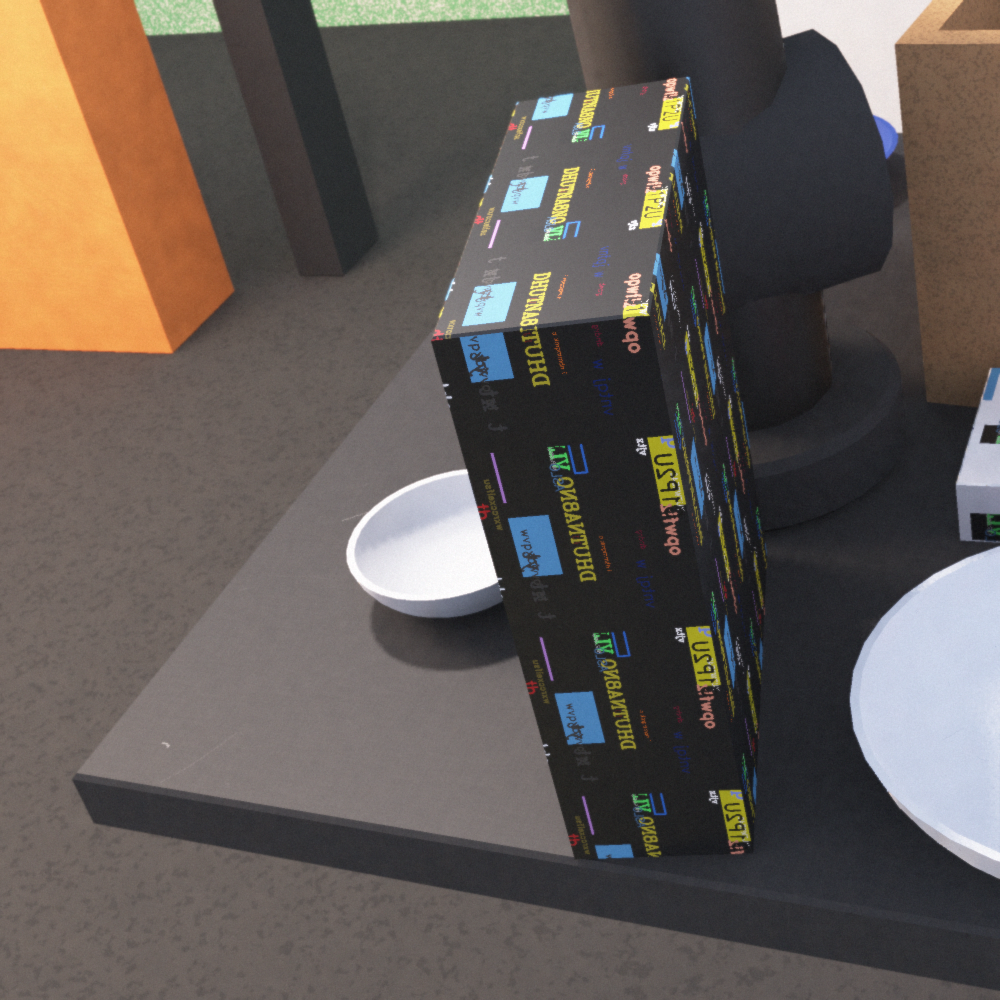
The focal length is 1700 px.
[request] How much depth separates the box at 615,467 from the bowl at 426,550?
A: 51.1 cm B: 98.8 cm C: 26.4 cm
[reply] C
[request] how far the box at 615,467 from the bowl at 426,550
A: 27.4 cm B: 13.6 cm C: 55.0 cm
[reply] A
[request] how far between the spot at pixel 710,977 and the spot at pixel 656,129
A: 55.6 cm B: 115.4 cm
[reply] B
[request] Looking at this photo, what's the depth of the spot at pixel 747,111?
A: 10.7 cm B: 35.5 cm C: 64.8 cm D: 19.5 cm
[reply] C
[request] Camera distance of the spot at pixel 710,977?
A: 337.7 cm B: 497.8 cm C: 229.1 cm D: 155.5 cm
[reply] D
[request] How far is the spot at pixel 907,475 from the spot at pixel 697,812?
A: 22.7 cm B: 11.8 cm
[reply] A
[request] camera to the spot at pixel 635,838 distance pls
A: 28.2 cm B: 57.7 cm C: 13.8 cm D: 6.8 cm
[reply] B
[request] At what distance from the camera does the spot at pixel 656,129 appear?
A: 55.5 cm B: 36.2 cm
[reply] A
